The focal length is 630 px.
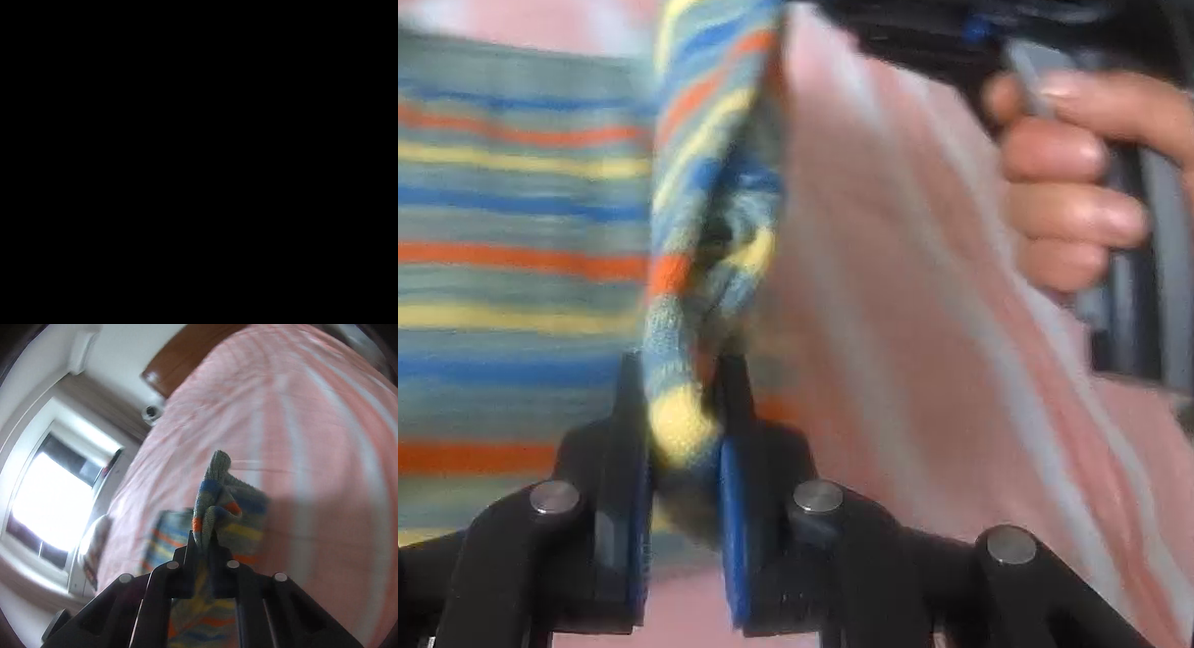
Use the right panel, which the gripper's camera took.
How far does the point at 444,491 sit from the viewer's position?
0.14 m

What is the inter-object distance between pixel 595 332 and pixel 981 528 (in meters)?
0.17

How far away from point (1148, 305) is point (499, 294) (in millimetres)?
197

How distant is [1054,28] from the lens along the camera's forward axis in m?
0.16

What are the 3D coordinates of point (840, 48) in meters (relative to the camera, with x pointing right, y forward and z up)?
(0.040, 0.457, 0.211)

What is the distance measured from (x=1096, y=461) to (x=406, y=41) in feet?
1.34

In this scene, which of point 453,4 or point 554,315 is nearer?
point 554,315

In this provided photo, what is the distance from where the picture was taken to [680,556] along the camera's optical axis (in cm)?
16.5

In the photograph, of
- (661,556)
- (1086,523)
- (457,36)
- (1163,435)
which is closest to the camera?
(661,556)

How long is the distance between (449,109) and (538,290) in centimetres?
8.9

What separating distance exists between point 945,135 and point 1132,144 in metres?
0.30

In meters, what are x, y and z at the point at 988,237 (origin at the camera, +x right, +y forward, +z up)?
(0.127, 0.397, 0.051)

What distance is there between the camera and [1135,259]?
0.552 feet

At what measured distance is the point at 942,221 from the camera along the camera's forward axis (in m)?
0.37

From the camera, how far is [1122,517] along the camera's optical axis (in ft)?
1.03

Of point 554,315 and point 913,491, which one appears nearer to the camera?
point 554,315

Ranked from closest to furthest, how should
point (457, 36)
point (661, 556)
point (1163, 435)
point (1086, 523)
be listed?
point (661, 556) → point (457, 36) → point (1086, 523) → point (1163, 435)

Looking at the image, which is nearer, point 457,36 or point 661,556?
point 661,556

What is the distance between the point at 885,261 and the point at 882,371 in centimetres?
6.9

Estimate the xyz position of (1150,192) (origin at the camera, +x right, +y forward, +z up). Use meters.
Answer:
(0.110, 0.167, 0.034)

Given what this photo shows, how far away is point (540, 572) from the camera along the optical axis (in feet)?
0.22

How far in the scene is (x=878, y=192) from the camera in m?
0.34

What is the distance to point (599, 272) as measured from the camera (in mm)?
208
